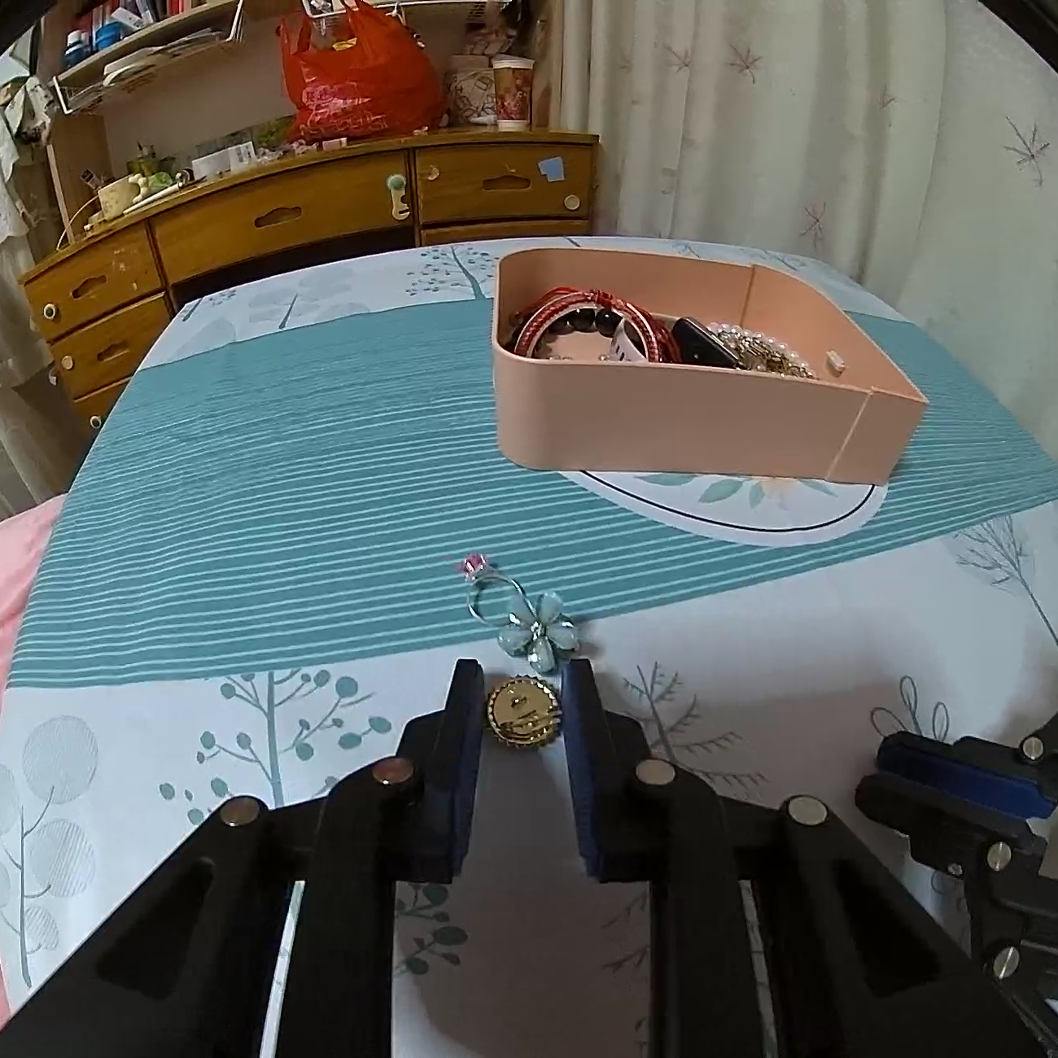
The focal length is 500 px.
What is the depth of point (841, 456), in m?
0.172
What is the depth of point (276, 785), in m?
0.111
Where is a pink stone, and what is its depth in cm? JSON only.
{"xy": [475, 565], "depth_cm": 15.6}
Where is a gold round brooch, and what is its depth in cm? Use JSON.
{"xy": [523, 713], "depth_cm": 12.3}
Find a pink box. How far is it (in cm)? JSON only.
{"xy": [680, 420], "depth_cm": 16.4}
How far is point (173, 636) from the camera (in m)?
0.137
